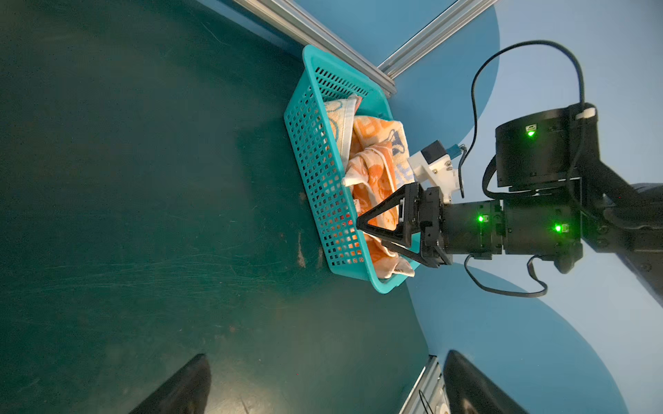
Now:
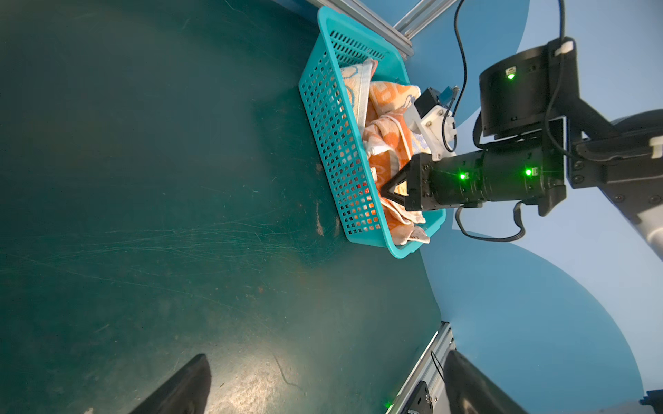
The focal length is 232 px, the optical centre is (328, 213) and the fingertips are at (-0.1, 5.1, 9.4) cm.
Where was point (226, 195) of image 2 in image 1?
[199, 224]
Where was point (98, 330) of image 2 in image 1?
[24, 388]
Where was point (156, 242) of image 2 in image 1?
[111, 278]
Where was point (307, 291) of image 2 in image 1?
[285, 328]
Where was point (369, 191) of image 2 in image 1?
[352, 223]
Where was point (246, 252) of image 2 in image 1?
[218, 287]
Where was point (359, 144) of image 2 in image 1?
[342, 175]
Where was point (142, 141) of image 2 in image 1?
[107, 167]
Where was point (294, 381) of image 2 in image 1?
out of view
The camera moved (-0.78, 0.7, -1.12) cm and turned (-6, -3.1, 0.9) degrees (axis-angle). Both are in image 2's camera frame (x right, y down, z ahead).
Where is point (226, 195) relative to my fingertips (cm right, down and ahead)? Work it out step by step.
In image 1: (199, 224)
Lens distortion: small
Without the rotation = (199, 224) rotated by (6, 3.1, -0.9) degrees = (215, 202)
Shift in x = 215 - 226 = -11 px
Pixels from centre = 215 - 328 = -113 px
Depth = (focal length * move right - pixels from centre * move ahead) / shift = (232 * (-0.78) - (-113) * (-1.12)) / (-11) = (-180.96 - 126.56) / (-11) = -307.52 / (-11) = 28.0 cm
Right of the camera = (x - centre x) * depth / focal length = (226 - 328) * 28.0 / 232 = -12.3 cm
Down from the camera = (y - centre y) * depth / focal length = (195 - 213) * 28.0 / 232 = -2.2 cm
From the fingertips = (right, down, depth) - fingertips = (-12.3, -2.2, 28.0) - (-0.1, 5.1, 9.4) = (-12.2, -7.3, 18.6) cm
Would closing now pinch that exact spot? no
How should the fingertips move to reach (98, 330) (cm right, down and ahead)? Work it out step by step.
In image 1: (24, 388)
Lens distortion: small, but non-square pixels can throw off triangulation
Estimated depth: about 18.8 cm
Right of the camera: about -18.7 cm
Down from the camera: about 8.9 cm
From the fingertips = (right, down, depth) - fingertips = (-18.7, 8.9, 18.8) - (-0.1, 5.1, 9.4) = (-18.6, 3.8, 9.4) cm
Would closing now pinch that exact spot? no
